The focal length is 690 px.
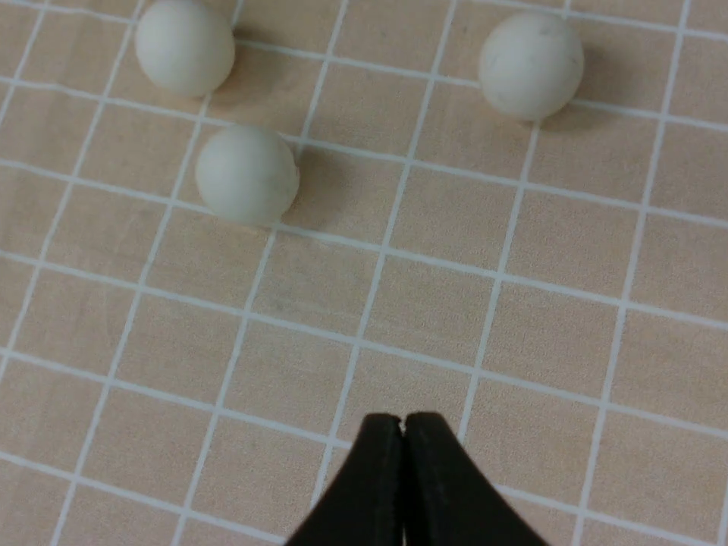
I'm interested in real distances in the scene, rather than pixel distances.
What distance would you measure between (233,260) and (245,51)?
98 mm

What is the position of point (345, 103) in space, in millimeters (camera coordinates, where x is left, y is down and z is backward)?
(8, -74, -302)

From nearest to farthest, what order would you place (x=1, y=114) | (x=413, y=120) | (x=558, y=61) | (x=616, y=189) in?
1. (x=558, y=61)
2. (x=616, y=189)
3. (x=413, y=120)
4. (x=1, y=114)

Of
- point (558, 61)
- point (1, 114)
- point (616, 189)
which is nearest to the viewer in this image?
point (558, 61)

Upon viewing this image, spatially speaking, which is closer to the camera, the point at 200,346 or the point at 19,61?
the point at 200,346

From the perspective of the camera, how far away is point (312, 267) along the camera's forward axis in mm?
285

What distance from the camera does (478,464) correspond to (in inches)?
10.07

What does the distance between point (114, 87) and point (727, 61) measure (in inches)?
10.46

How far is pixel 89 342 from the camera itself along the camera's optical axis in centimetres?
29.2

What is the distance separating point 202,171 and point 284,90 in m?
0.065

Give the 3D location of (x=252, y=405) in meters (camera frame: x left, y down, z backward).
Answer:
(0.045, 0.053, -0.274)

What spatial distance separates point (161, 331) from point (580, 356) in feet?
0.555

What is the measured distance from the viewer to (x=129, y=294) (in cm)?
29.4

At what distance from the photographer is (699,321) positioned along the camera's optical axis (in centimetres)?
25.7

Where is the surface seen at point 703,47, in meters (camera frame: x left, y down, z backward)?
(-0.140, -0.093, -0.283)

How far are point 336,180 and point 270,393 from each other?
93 millimetres

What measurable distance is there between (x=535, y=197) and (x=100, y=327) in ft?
0.620

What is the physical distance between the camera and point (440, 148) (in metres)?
0.290

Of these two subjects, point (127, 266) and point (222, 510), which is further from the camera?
point (127, 266)

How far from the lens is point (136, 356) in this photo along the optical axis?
28.7cm

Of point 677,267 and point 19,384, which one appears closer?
point 677,267

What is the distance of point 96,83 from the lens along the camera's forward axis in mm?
323

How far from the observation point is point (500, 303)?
10.61 inches
